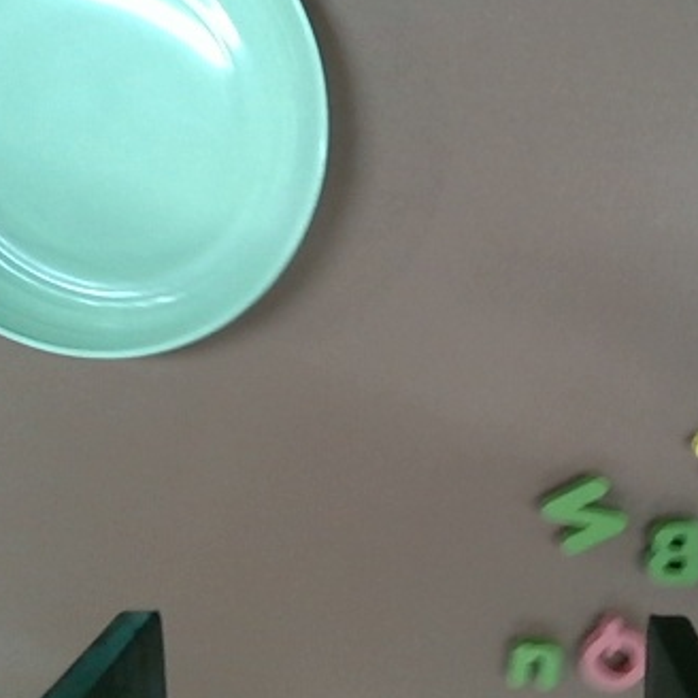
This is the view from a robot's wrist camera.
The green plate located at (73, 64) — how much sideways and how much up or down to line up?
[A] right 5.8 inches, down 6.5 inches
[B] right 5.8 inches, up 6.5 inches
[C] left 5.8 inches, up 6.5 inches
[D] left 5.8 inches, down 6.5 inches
C
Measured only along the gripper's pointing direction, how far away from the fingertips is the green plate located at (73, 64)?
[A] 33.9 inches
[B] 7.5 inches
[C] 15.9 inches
B
